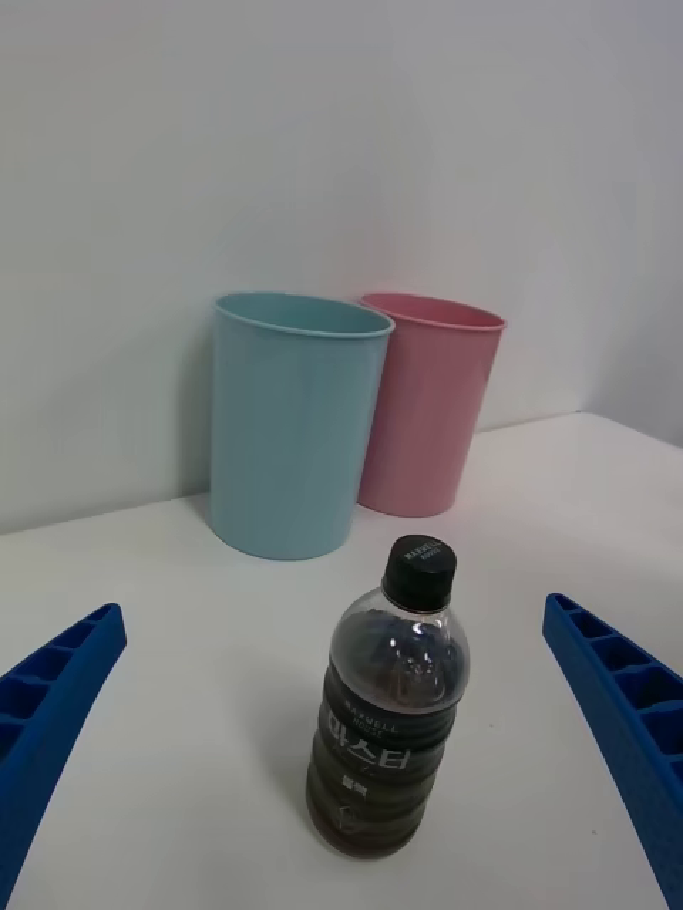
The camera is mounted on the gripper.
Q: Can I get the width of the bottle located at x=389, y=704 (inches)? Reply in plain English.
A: The span of the bottle located at x=389, y=704 from edge to edge is 2.6 inches.
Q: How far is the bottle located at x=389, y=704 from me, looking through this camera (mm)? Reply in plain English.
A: Seen from the camera, the bottle located at x=389, y=704 lies at a depth of 250 millimetres.
